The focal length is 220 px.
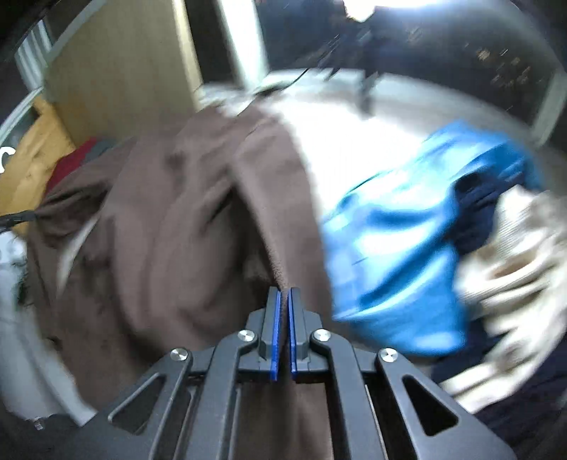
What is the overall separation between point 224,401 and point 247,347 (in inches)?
1.06

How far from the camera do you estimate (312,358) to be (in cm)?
6.9

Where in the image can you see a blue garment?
[408, 241]

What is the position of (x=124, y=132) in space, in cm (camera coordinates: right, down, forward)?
(-39.3, -25.5, 38.8)

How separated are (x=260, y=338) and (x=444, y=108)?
642mm

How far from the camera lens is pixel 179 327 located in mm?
146

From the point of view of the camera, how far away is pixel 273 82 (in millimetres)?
433

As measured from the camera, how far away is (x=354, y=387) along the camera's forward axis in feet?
0.16

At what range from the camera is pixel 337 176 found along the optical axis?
0.926 feet

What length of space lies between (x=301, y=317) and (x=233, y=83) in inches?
21.91

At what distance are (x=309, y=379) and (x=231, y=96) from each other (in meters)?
0.55

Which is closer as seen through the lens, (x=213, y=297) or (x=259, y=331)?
(x=259, y=331)

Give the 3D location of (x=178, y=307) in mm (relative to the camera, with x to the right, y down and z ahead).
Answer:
(-84, 57, 154)

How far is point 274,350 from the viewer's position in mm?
72

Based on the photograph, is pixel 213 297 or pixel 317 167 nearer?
pixel 213 297

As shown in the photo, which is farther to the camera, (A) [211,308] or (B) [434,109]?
(B) [434,109]

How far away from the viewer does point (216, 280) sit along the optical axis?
166 mm

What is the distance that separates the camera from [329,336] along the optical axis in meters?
0.07
